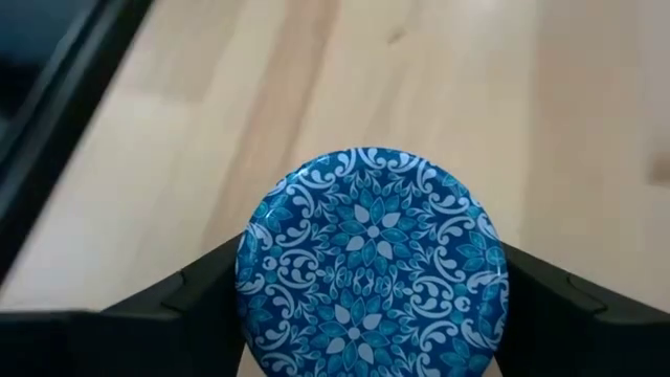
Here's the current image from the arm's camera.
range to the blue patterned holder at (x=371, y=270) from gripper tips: 33 mm
